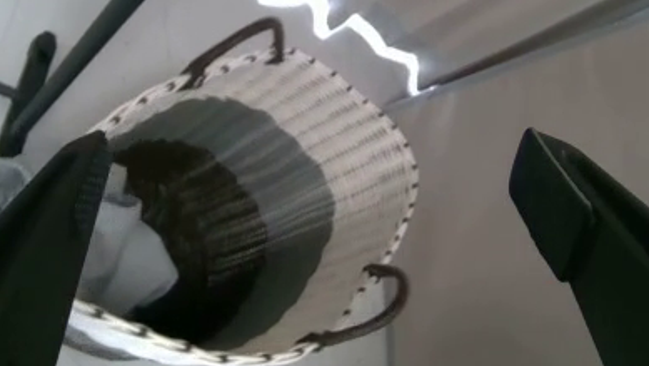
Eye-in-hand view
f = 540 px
[request] I want to know how far pixel 416,326 is from the camera. Report lengths in feet.
[reply] 4.1 ft
[request] Who is nearer to the camera, pixel 504,30 or pixel 581,361?
[reply] pixel 581,361
[request] Length of the straight line joining pixel 548,94 and pixel 7,147, in feet?
[reply] 3.5 ft
[request] Which is the more distant of pixel 7,147 and pixel 376,37?
[reply] pixel 376,37
[request] Say the depth of pixel 471,183. Report lengths in feet.
[reply] 4.2 ft
[request] Estimate the distance between the camera and pixel 548,94. Report lengths in feet.
[reply] 4.0 ft
